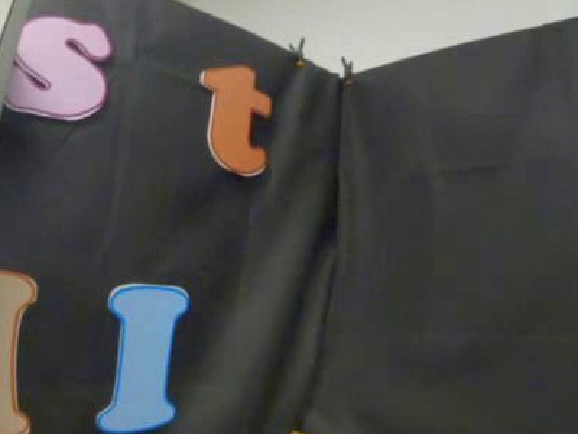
What is the depth value of pixel [249, 180]? Use cm. Just the number. Answer: 94.4
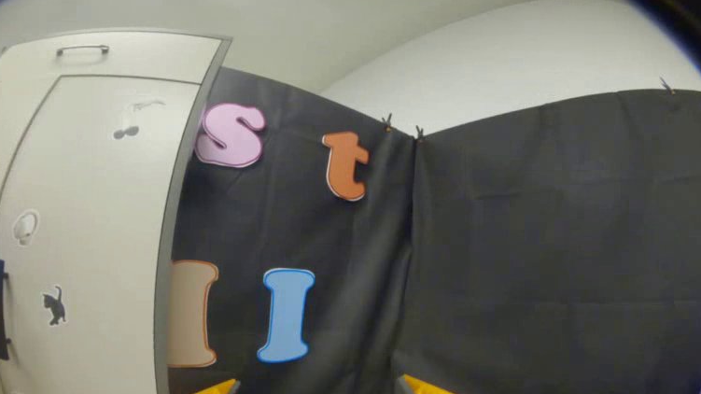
What is the depth value of pixel [288, 185]? Use cm. Just the number. Answer: 85.5
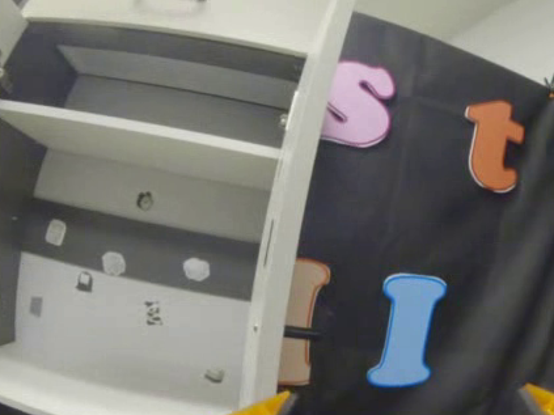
What is the depth value of pixel [59, 300]? Use cm. Just the number. Answer: 72.7
